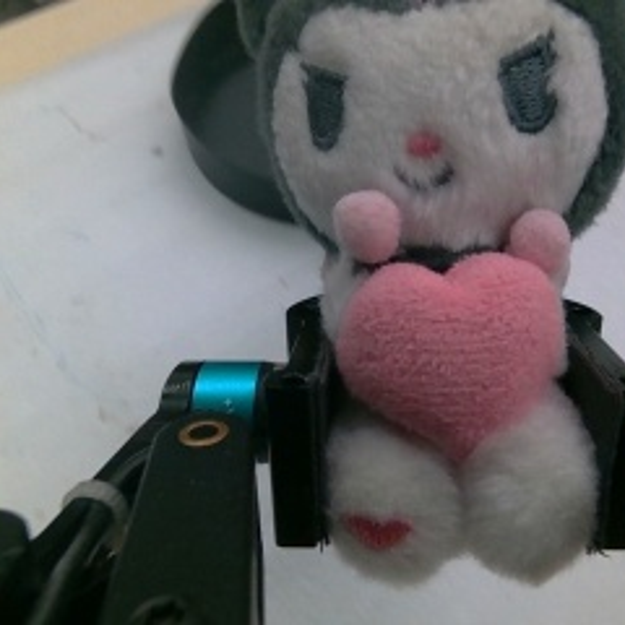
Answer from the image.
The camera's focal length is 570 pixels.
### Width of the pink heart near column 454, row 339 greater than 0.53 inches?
yep

